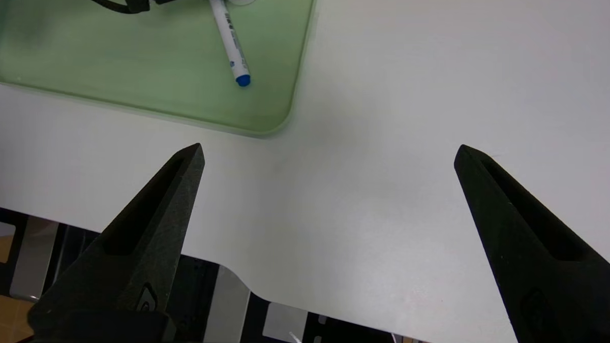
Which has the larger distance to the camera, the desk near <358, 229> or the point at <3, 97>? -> The point at <3, 97>.
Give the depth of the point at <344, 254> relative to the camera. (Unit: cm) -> 33.4 cm.
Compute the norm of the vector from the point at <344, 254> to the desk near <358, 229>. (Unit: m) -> 0.028 m.
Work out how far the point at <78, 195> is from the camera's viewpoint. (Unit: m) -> 0.375 m.
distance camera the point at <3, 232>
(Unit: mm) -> 504 mm.
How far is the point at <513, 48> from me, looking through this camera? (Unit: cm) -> 32.5 cm.
